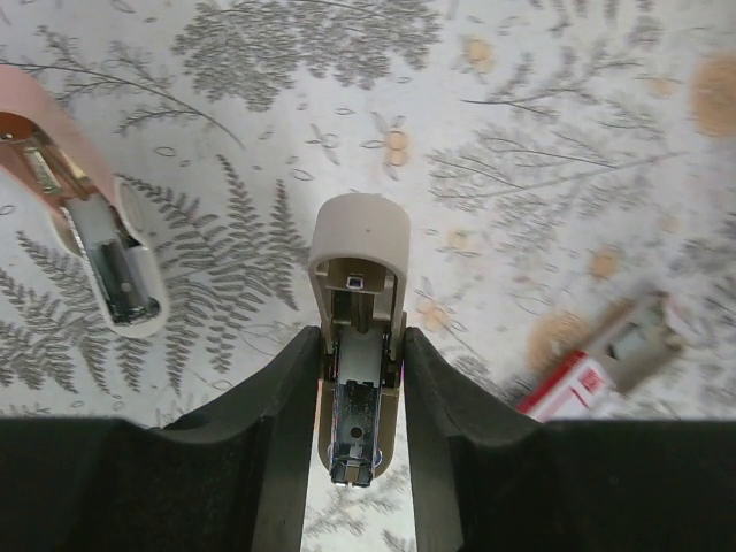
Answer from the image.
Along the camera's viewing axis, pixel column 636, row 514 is 30 millimetres out.
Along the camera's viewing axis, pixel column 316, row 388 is 94 millimetres out.
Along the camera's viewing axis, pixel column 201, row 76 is 192 millimetres out.
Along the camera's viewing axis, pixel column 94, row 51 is 182 millimetres out.
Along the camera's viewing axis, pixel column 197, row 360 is 207 millimetres out.
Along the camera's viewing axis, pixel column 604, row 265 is 250 millimetres out.
